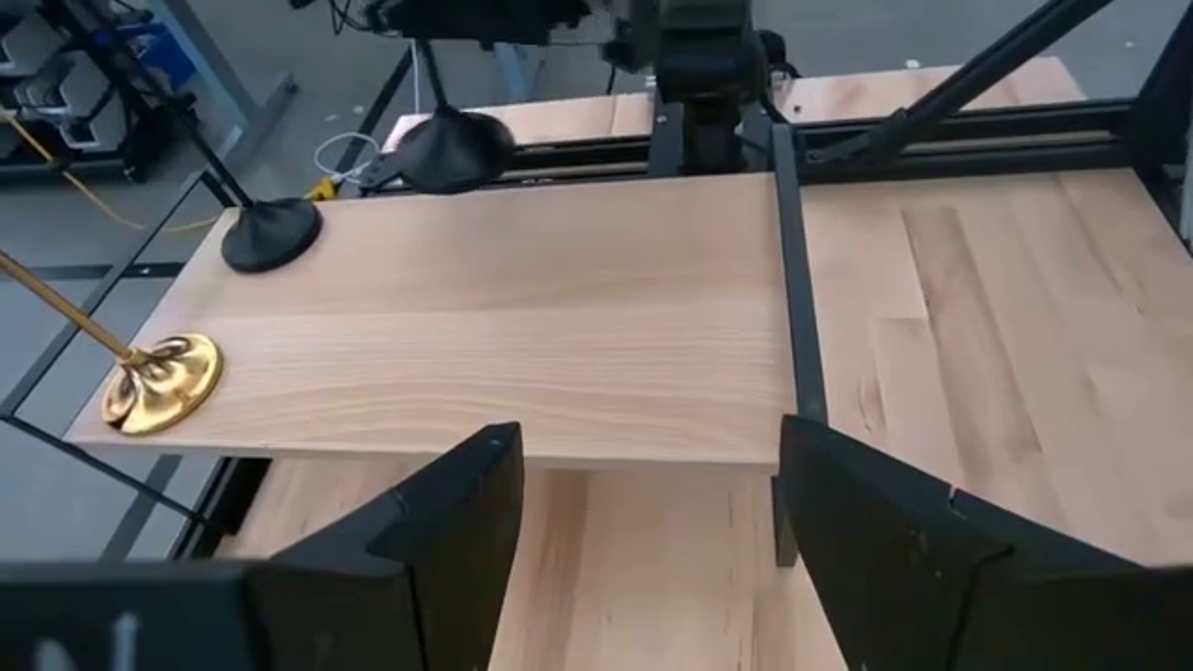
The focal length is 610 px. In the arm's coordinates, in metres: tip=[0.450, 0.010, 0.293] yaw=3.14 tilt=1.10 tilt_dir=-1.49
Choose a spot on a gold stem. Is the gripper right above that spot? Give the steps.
Gold stem: pixel (97, 332)
Going straight down, the gripper lands: below the picture
Offset right in the picture ≈ -0.293 m
Offset up in the picture ≈ 0.157 m
Picture right, in the arm's axes = (cos(yaw), sin(yaw)) = (cos(3.14), sin(3.14)) = (-1.000, 0.002)
Picture up, in the arm's axes = (-sin(yaw), cos(yaw)) = (-0.002, -1.000)
Move = offset right × picture right + offset up × picture up = -0.293 × (-1.000, 0.002) + 0.157 × (-0.002, -1.000) = (0.293, -0.158) m
Goal = tip + move = (0.450, 0.010) + (0.293, -0.158) = (0.743, -0.148) m
Distance to move = √(0.293² + (-0.158)²) = 0.333 m
Lined up (within 0.02 m)? 0.333 ≥ 0.02, so no
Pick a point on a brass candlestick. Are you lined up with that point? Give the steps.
Brass candlestick: pixel (168, 379)
Going straight down, the gripper lands: below the picture
Offset right in the picture ≈ -0.277 m
Offset up in the picture ≈ 0.153 m
Picture right, in the arm's axes = (cos(yaw), sin(yaw)) = (cos(3.14), sin(3.14)) = (-1.000, 0.002)
Picture up, in the arm's axes = (-sin(yaw), cos(yaw)) = (-0.002, -1.000)
Move = offset right × picture right + offset up × picture up = -0.277 × (-1.000, 0.002) + 0.153 × (-0.002, -1.000) = (0.277, -0.154) m
Goal = tip + move = (0.450, 0.010) + (0.277, -0.154) = (0.727, -0.144) m
Distance to move = √(0.277² + (-0.154)²) = 0.317 m
Lined up (within 0.02 m)? 0.317 ≥ 0.02, so no
